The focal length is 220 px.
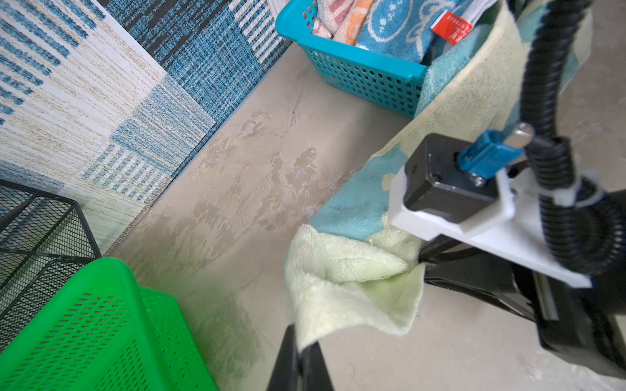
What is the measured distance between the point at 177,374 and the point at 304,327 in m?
0.193

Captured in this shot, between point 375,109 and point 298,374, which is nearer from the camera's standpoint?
point 298,374

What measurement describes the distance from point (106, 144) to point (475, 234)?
44.9 centimetres

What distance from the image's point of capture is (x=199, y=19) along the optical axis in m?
0.339

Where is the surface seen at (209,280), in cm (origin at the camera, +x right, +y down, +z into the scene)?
(-12.2, 11.6, 29.6)

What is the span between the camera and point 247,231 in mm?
305

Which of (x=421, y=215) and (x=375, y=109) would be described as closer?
(x=421, y=215)

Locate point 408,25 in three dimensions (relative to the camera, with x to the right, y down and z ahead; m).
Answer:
(0.112, -0.159, 0.227)

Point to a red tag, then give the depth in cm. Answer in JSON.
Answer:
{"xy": [451, 26], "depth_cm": 18.5}

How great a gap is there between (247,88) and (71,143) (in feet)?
0.941

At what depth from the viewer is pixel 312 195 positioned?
29.2cm

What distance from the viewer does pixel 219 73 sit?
39.7 cm

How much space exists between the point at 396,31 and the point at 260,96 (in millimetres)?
242

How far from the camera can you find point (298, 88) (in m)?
0.376

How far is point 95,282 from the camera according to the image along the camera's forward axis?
0.249 metres

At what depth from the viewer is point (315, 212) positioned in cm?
28.1

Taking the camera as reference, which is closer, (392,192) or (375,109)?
(392,192)

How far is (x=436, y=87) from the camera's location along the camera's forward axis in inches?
6.76
